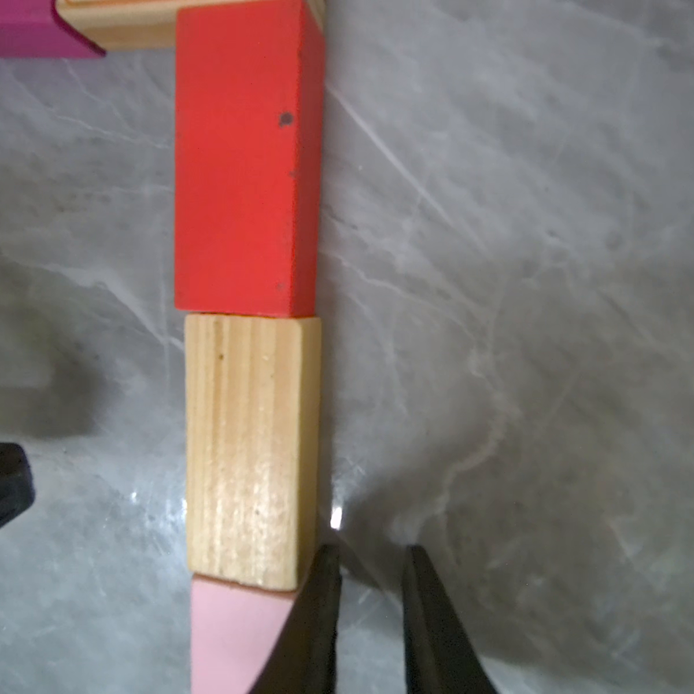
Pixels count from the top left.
vertical gripper-frame offset to the wood block @ (251, 445)?
1. down by 3 cm 2. up by 3 cm
2
distance camera the wood block @ (251, 445)
1. 5 cm 2. 17 cm 3. 2 cm 4. 9 cm
4
In this wrist-cam shot, is the wood block @ (251, 445) on the left or the right side of the fingers?
1. right 2. left
2
